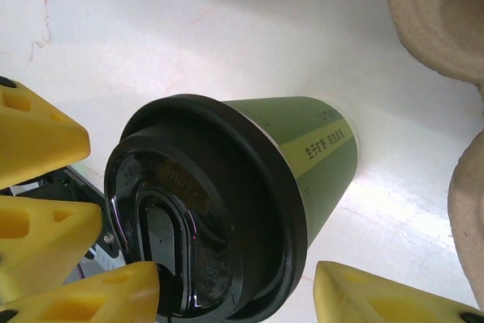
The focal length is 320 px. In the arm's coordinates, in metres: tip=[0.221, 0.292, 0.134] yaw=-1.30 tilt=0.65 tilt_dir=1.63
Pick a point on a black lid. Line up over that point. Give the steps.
Black lid: at (204, 197)
Going straight down, the gripper lands at: (236, 276)
Gap right in the image ~ -0.011 m
Gap up in the image ~ 0.024 m
Image right, in the arm's axes = (cos(yaw), sin(yaw)) = (cos(-1.30), sin(-1.30)) = (0.267, -0.964)
Image up, in the arm's axes = (-sin(yaw), cos(yaw)) = (0.964, 0.267)
Move = gap right * image right + gap up * image up = -0.011 * (0.267, -0.964) + 0.024 * (0.964, 0.267) = (0.020, 0.017) m
Goal = tip + move = (0.221, 0.292) + (0.020, 0.017) = (0.241, 0.309) m
Distance to move = sqrt(0.020**2 + 0.017**2) = 0.026 m
Lined up before moving (within 0.02 m)? 0.026 >= 0.02, so no
